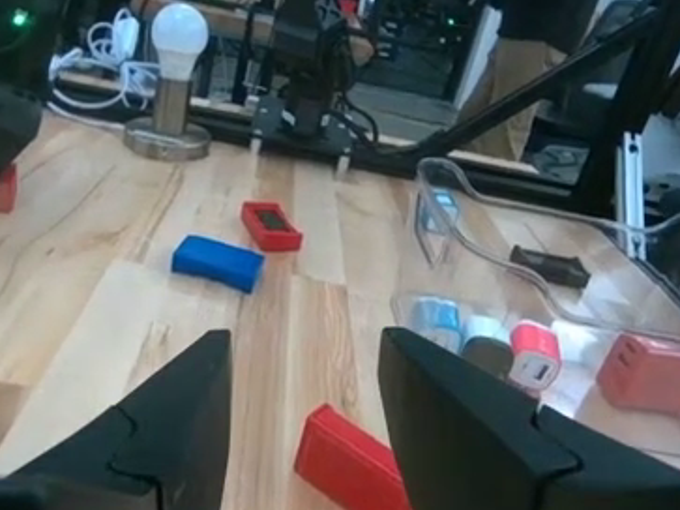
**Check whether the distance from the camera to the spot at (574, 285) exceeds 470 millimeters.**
Yep

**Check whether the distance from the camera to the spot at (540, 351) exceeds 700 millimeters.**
Nope

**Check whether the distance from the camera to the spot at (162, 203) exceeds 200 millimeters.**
Yep

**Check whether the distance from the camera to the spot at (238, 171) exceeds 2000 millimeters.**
Nope

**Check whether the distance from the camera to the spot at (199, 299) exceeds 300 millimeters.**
Yep

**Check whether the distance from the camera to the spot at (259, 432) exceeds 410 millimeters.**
Nope

